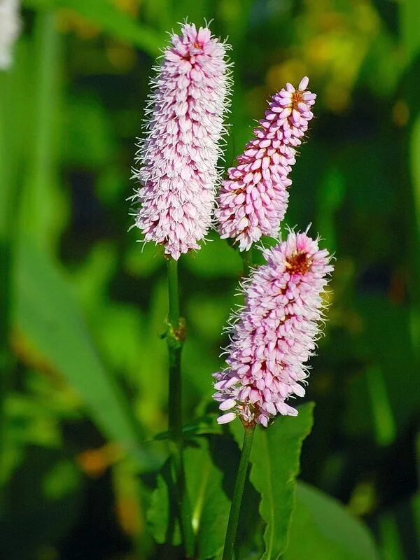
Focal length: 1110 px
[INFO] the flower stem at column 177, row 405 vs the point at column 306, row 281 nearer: the point at column 306, row 281
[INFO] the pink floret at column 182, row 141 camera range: 0.27 metres
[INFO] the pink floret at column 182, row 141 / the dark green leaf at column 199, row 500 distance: 0.12 metres
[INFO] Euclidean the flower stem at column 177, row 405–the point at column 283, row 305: 0.06 metres
